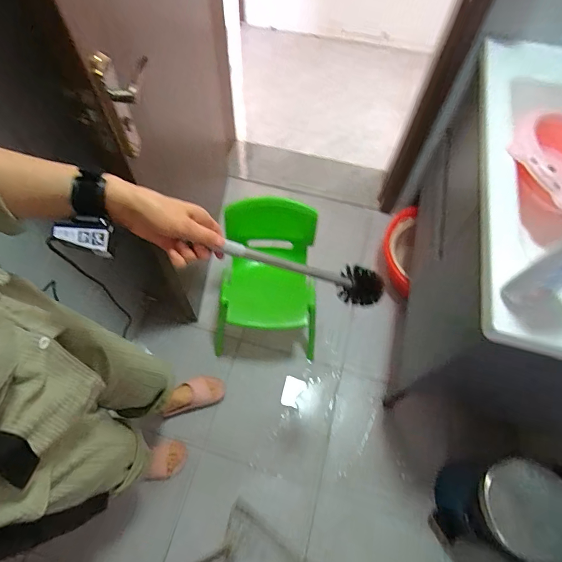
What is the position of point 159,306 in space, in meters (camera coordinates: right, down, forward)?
(-0.470, 0.096, 1.371)

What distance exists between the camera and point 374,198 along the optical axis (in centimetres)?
167.6

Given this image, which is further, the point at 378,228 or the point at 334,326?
the point at 378,228

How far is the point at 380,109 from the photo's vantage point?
1958 mm

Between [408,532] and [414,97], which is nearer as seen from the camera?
[408,532]

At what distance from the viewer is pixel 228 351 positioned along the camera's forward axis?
1.387 meters

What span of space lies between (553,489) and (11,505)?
1141 millimetres

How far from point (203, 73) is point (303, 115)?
39.52 inches

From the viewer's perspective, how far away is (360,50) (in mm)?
2145

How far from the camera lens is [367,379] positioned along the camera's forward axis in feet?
4.365

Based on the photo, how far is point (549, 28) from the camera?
106.7 cm

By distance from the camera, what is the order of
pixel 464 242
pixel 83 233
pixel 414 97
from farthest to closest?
pixel 414 97
pixel 464 242
pixel 83 233

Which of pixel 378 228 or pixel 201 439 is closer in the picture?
pixel 201 439

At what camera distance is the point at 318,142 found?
6.462 feet

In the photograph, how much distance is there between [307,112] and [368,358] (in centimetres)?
144.3

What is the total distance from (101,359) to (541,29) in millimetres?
1510

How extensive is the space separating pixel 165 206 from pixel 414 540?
48.09 inches

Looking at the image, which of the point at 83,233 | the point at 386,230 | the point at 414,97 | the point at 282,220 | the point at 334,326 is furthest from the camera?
the point at 414,97

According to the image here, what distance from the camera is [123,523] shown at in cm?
117.0

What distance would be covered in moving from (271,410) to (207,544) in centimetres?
44.3

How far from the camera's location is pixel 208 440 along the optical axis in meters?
1.241

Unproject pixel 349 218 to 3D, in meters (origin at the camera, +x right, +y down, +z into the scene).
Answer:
(0.313, -0.291, 1.646)

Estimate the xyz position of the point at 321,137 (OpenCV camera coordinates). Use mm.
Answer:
(225, -796, 1971)
